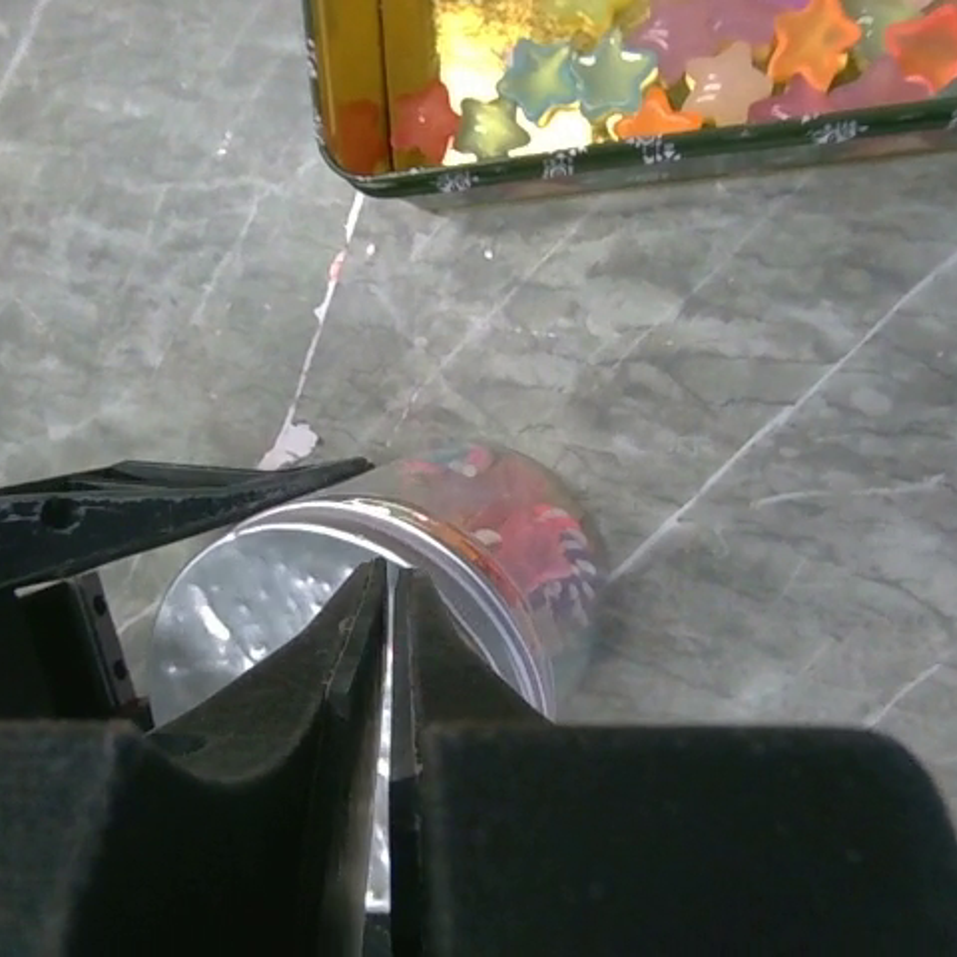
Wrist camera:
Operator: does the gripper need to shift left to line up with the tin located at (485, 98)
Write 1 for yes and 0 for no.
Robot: 0
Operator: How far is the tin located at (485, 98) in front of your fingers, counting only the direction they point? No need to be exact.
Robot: 15 centimetres
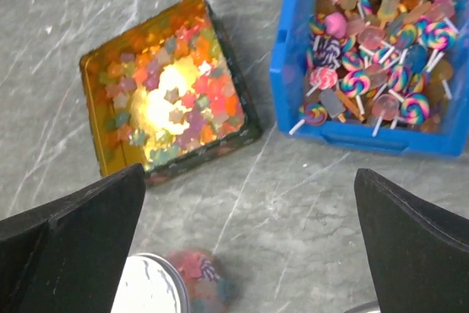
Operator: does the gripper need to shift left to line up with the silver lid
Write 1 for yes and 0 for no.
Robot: 1
